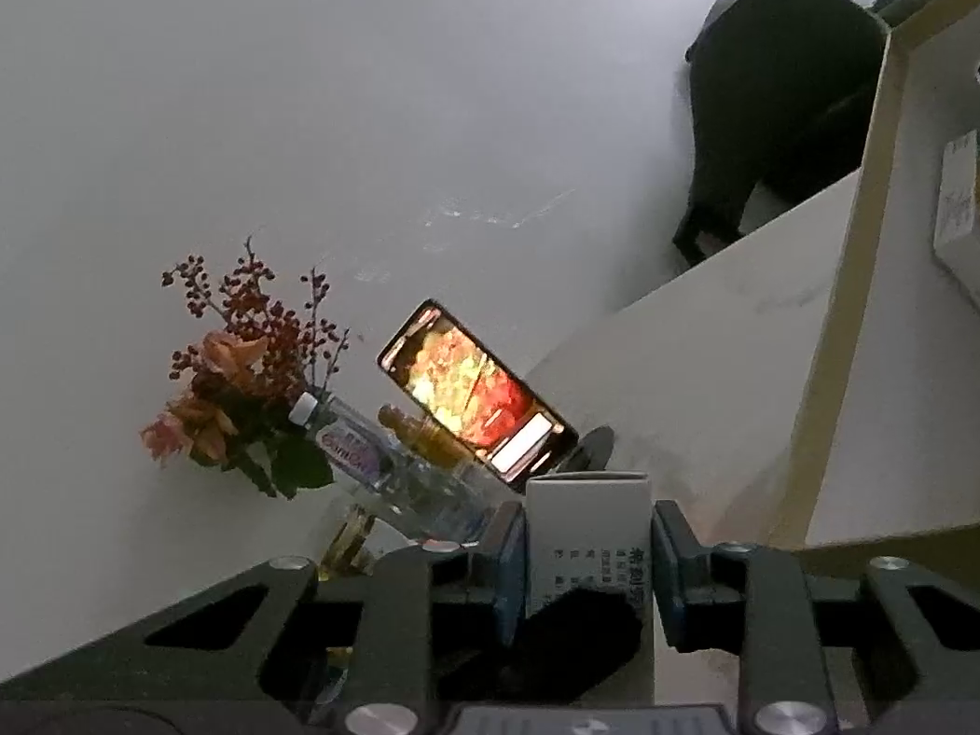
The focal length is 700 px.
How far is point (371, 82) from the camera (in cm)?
98.8
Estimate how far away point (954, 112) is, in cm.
31.8
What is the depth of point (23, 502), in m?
0.598
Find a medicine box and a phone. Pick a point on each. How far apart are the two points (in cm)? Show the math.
Medicine box: at (587, 519), depth ≈ 12.8 cm
Phone: at (479, 395), depth ≈ 54.1 cm
Gap in the image plane ≈ 8.7 cm
Depth gap = 54.1 - 12.8 = 41.3 cm
Total distance = √(gap in the image plane² + depth gap²) = √(8.7² + 41.3²) = 42.2 cm
